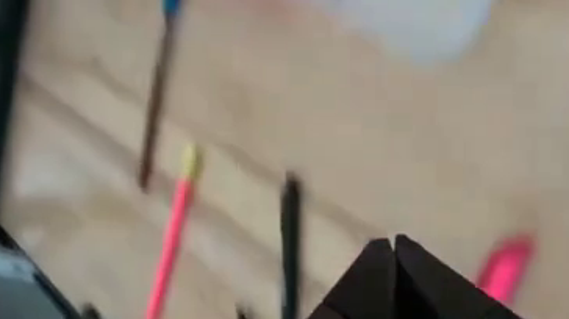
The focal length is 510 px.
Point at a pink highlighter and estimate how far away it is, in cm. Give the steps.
Position in the image: (499, 280)
Endpoints: (488, 257), (523, 273)
Apparent size = sqrt((523 - 488)**2 + (273 - 257)**2) = 38 px
True size ~ 1.9 cm
Distance = focal length * true size / apparent size = 510 * 1.9 / 38 = 25.5 cm
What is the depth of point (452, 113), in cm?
26.8
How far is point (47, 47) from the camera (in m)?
0.51
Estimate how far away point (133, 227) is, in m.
0.43
